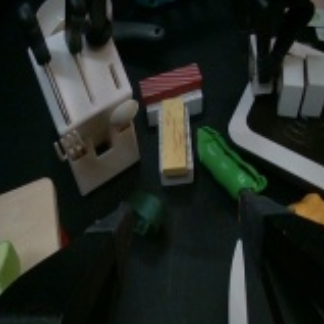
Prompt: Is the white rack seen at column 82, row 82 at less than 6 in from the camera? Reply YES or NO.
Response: NO

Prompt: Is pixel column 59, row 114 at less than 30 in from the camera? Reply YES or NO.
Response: YES

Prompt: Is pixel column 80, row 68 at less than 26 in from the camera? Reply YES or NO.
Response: YES

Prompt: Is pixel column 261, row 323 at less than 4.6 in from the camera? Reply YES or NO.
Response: NO

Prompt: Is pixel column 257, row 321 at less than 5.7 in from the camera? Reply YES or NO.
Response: NO

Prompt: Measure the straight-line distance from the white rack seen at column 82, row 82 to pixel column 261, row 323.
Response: About 8.9 in

